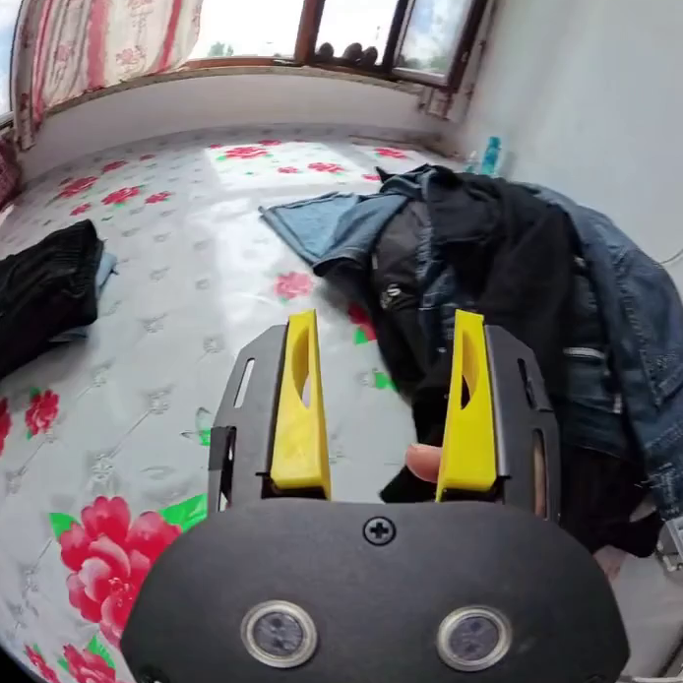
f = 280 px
| pixel (236,124) depth | 1.196 meters. |
| pixel (284,97) depth | 1.155 meters. |
| pixel (270,116) depth | 1.224 meters. |
| pixel (263,163) depth | 0.958 meters. |
| pixel (416,235) depth | 0.416 meters. |
| pixel (325,70) depth | 1.071 meters. |
| pixel (284,97) to pixel (263,163) dist | 0.660 meters. |
| pixel (224,256) range from camera | 0.565 meters. |
